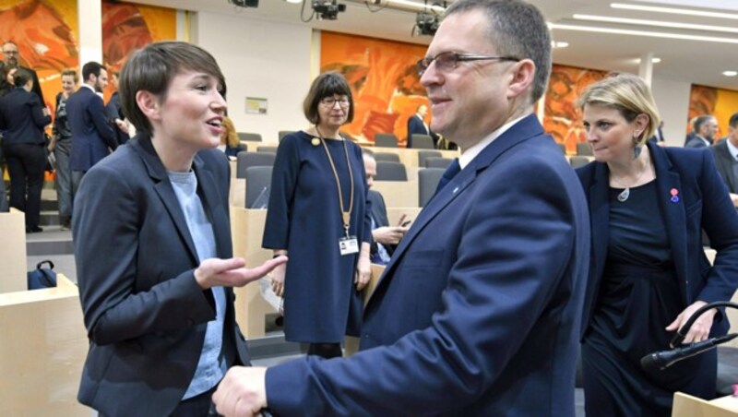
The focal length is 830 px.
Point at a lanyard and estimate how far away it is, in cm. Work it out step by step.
Pixel: (338, 182)
Edge pixels: (316, 126), (348, 236)
Size in pixels = √((348 - 316)² + (236 - 126)²) = 115 px
True size ≈ 47.1 cm
Depth = focal length · true size / size in pixels = 830 · 47.1 / 115 = 339.9 cm
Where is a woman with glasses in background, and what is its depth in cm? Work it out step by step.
Pixel: (320, 221)
Edge pixels: (317, 354), (323, 75)
Size in pixels = √((323 - 317)² + (354 - 75)²) = 279 px
True size ≈ 114.5 cm
Depth = focal length · true size / size in pixels = 830 · 114.5 / 279 = 340.6 cm
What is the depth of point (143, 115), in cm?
219.3
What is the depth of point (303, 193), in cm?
337.8
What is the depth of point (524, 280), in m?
1.615
